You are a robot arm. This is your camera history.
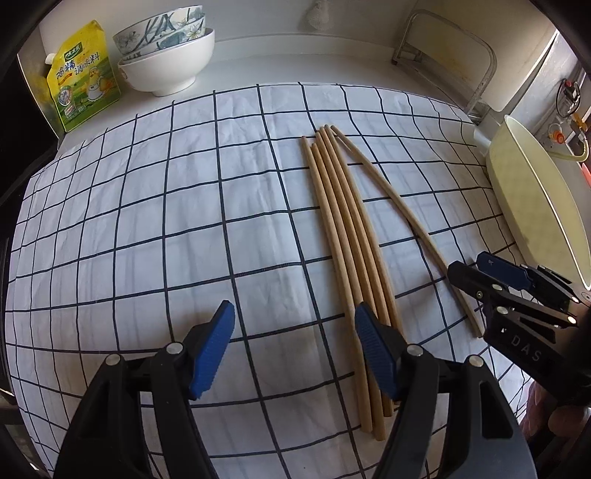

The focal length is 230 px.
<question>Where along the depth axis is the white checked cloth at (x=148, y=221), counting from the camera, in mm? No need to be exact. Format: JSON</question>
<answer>{"result_mm": 147}</answer>
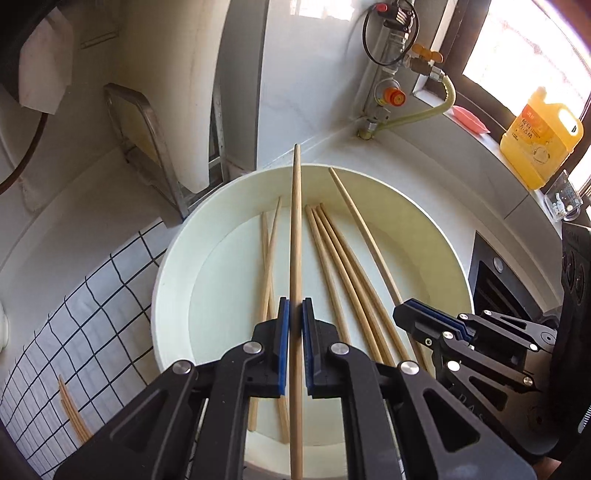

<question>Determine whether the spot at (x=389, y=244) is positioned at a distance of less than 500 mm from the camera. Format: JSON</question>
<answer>{"result": true}</answer>
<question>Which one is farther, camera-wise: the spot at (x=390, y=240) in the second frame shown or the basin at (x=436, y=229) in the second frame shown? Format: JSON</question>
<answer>{"result": "spot at (x=390, y=240) in the second frame shown"}</answer>
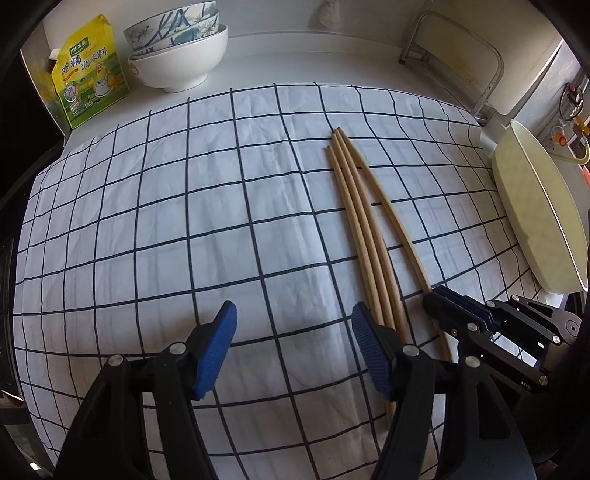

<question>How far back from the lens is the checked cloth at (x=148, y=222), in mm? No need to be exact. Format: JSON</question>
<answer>{"result_mm": 151}</answer>
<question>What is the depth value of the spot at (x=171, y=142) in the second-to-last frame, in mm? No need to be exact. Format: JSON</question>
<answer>{"result_mm": 165}</answer>
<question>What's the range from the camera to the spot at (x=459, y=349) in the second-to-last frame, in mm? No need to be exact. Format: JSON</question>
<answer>{"result_mm": 88}</answer>
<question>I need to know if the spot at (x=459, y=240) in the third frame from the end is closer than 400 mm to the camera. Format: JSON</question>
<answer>{"result": true}</answer>
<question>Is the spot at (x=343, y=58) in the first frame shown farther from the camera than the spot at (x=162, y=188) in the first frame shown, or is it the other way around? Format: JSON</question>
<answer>{"result": "spot at (x=343, y=58) in the first frame shown"}</answer>
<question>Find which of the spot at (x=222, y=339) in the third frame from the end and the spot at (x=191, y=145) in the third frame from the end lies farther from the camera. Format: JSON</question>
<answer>{"result": "spot at (x=191, y=145) in the third frame from the end"}</answer>
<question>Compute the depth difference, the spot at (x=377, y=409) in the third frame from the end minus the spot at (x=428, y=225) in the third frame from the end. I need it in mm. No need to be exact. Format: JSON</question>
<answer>{"result_mm": -61}</answer>
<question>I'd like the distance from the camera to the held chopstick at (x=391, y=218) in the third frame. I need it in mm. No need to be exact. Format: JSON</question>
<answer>{"result_mm": 170}</answer>
